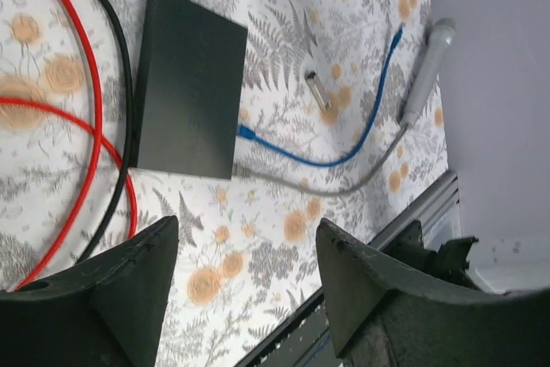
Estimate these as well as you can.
In the pointing direction, the distance still to close between the jaws and the floral table cover at (0, 155) is 9.0 centimeters.
The floral table cover at (0, 155) is positioned to the gripper's left.
